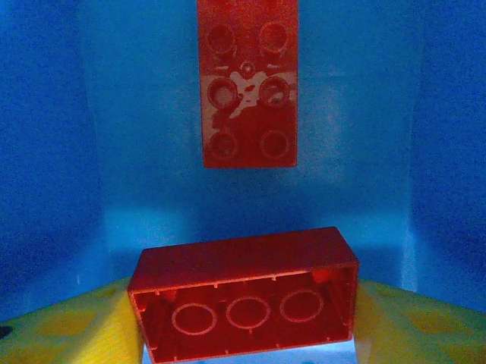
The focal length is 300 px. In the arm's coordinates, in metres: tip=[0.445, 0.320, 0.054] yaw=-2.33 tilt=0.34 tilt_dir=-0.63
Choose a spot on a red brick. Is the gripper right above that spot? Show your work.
Red brick: pixel (243, 292)
Spot straight below the gripper: (248, 295)
Offset right in the picture ≈ -0.001 m
Offset up in the picture ≈ 0.004 m
Picture right, in the arm's axes = (cos(yaw), sin(yaw)) = (cos(-2.33), sin(-2.33)) = (-0.688, -0.725)
Picture up, in the arm's axes = (-sin(yaw), cos(yaw)) = (0.725, -0.688)
Move = offset right × picture right + offset up × picture up = -0.001 × (-0.688, -0.725) + 0.004 × (0.725, -0.688) = (0.004, -0.002) m
Goal = tip + move = (0.445, 0.320) + (0.004, -0.002) = (0.449, 0.318) m
Distance to move = √(0.004² + (-0.002)²) = 0.004 m
Lined up (within 0.02 m)? 0.004 < 0.02, so yes
